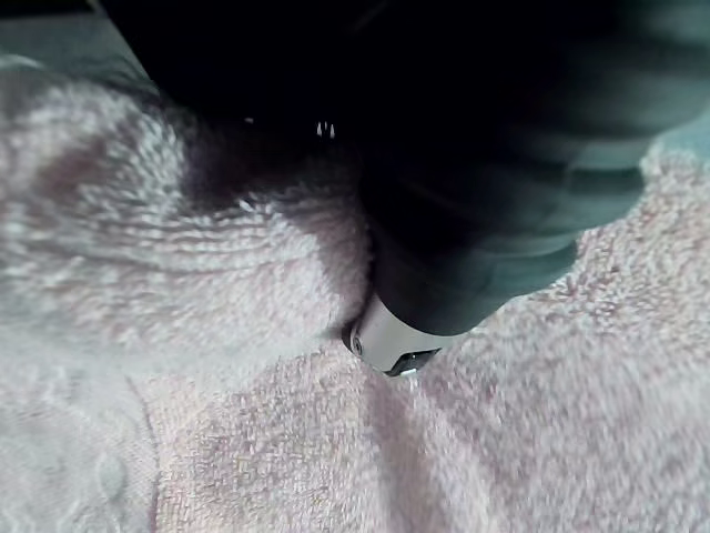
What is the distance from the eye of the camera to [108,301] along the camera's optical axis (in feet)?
0.316

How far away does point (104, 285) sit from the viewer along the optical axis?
0.308ft

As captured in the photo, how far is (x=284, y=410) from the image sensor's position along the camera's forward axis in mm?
130

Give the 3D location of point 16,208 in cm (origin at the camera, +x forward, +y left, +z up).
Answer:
(10.4, 10.9, 2.1)

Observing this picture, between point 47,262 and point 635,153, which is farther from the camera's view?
point 47,262

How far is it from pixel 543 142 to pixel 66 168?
0.133 meters

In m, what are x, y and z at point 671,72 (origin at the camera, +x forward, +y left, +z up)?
(0.043, -0.039, 0.026)

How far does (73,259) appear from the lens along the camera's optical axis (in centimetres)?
10.1

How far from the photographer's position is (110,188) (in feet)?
0.347

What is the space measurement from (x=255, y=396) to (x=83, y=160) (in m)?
0.099

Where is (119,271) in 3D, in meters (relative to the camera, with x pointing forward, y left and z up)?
(0.093, 0.068, 0.001)

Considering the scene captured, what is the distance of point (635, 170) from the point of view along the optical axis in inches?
2.97

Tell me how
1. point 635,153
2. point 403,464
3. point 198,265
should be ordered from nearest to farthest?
point 635,153 < point 198,265 < point 403,464

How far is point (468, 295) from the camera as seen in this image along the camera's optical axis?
0.078 meters

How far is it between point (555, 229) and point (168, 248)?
0.325ft

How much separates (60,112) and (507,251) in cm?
13.7

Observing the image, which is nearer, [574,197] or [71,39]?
[574,197]

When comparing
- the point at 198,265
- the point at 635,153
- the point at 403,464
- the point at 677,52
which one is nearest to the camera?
the point at 677,52

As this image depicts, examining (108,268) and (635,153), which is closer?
(635,153)

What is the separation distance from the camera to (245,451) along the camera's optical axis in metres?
0.128

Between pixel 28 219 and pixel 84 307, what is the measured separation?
0.110 ft

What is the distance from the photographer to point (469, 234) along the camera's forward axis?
0.064 metres
